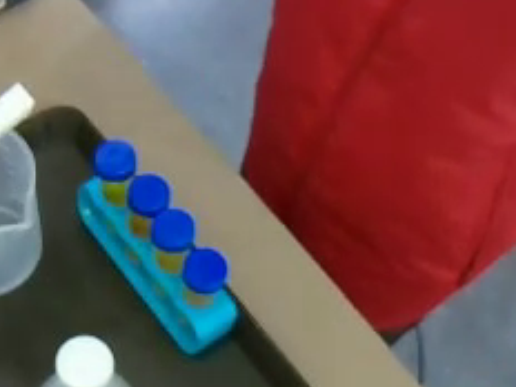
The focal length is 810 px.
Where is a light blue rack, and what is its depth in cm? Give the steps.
Pixel: (161, 296)
Opposite edges: (87, 180), (219, 339)
Size in pixels = √((219 - 87)² + (339 - 180)²) = 207 px
Physical size ≈ 17.6 cm
Distance = focal length × physical size / size in pixels = 810 × 17.6 / 207 = 68.9 cm
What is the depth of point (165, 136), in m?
0.78
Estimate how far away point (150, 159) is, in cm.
76.6
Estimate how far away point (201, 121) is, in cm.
192.2
